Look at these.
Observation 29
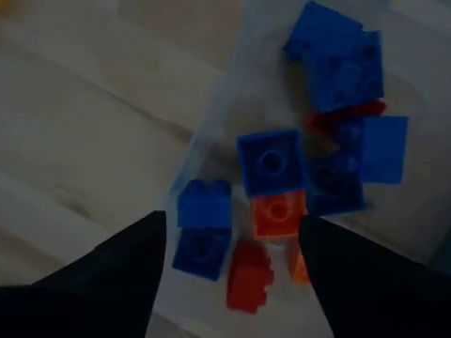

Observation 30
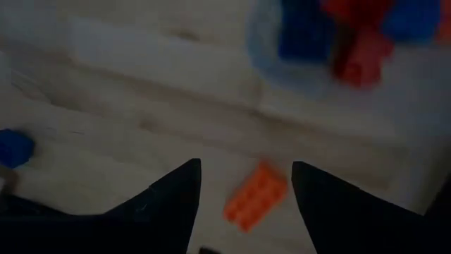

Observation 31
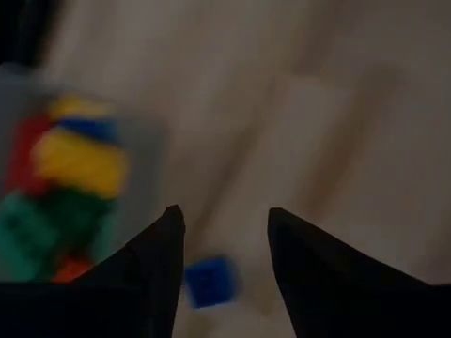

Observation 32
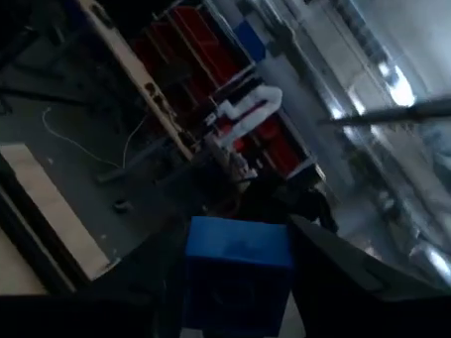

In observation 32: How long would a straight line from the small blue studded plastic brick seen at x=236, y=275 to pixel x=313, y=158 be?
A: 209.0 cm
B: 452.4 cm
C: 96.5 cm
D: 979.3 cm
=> B
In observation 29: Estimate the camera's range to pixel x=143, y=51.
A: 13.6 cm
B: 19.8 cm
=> B
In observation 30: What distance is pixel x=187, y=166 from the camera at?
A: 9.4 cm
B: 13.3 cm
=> A
